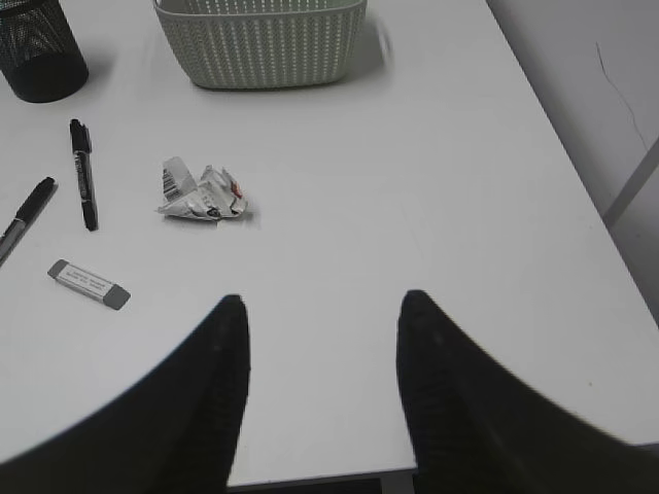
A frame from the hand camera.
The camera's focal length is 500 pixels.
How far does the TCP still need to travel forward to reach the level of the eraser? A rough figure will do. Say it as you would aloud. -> Twenty-two centimetres
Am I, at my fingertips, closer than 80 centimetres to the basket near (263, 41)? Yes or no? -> Yes
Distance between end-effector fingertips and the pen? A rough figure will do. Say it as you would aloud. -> Thirty-eight centimetres
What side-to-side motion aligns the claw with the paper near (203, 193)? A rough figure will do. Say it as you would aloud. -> Left by nine centimetres
